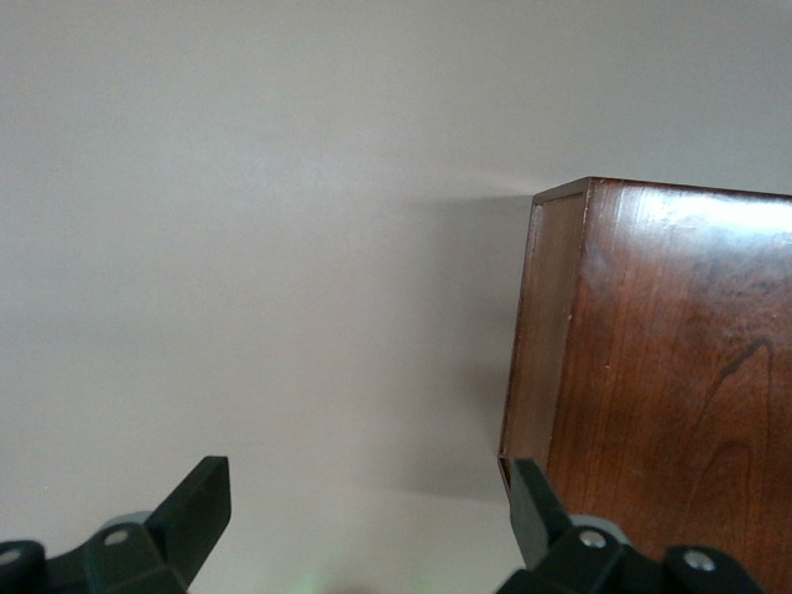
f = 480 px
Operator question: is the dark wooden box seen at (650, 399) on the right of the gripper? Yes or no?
yes
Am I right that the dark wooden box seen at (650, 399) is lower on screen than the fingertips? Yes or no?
no
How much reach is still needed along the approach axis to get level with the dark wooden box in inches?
9 inches
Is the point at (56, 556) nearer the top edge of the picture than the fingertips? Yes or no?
no
